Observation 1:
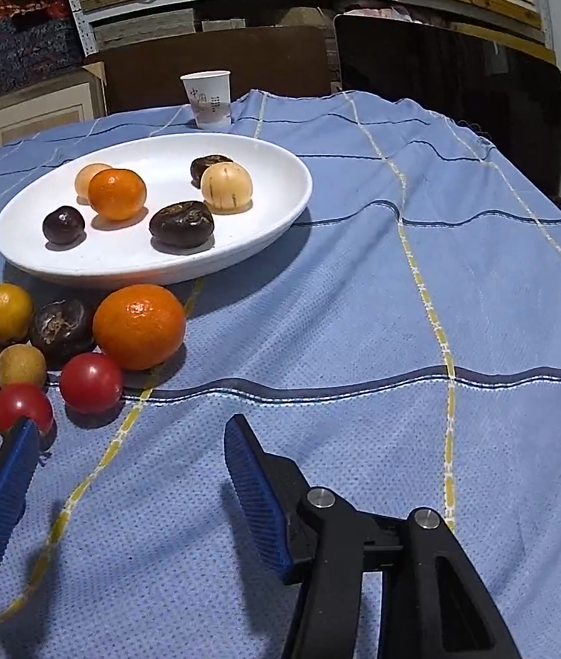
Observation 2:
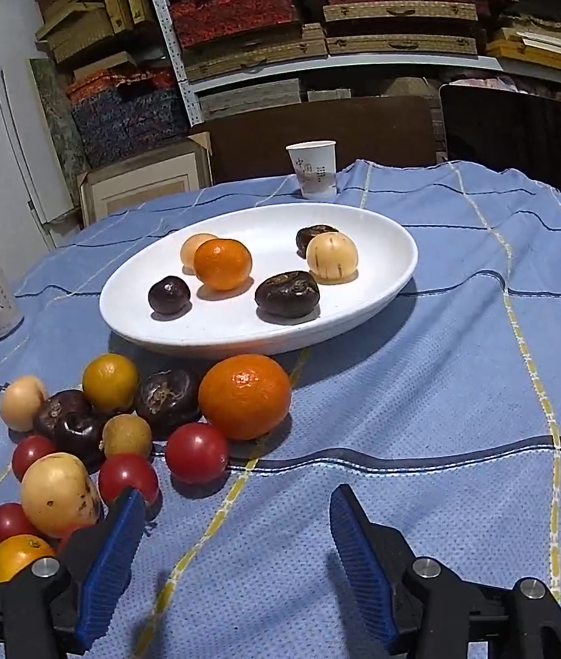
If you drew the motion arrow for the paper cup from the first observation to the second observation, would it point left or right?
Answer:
right
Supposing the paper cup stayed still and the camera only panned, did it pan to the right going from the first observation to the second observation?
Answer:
no
